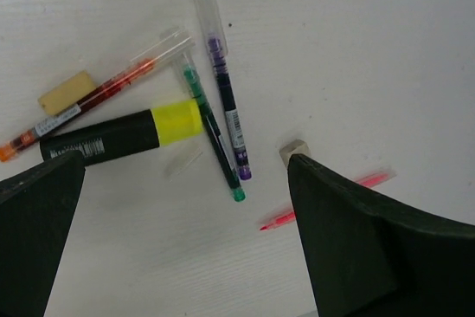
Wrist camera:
How far must the end effector move forward until its tips are level with the pale eraser at (77, 87), in centimetres? Leave out the unit.

5.9

Looking down from my wrist, is the pale eraser at (77, 87) off to my left?

yes

